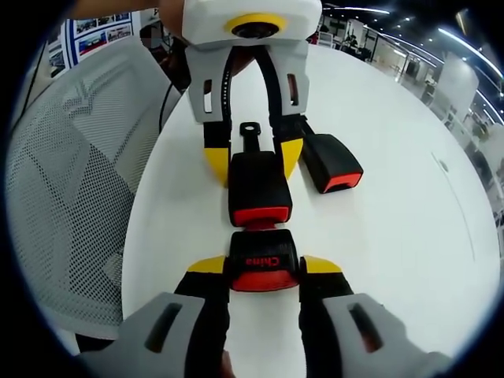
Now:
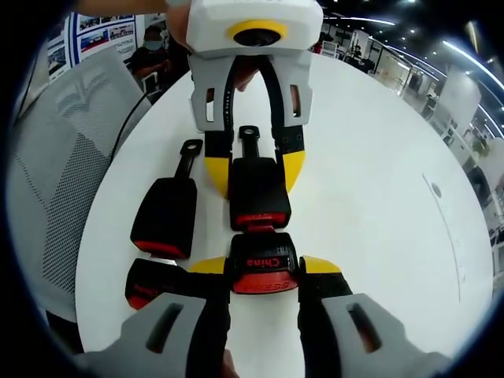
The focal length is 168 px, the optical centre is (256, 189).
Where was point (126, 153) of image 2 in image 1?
[170, 137]
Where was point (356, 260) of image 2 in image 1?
[398, 215]
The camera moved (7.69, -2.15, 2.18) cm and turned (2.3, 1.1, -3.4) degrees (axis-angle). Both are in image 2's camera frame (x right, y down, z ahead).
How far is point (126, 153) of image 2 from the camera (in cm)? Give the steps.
Match in image 1: (170, 137)
Lens distortion: too large to triangulate
Estimated depth: about 20.5 cm
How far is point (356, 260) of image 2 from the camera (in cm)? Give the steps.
Match in image 1: (398, 215)
Lens distortion: too large to triangulate
Estimated depth: about 13.9 cm
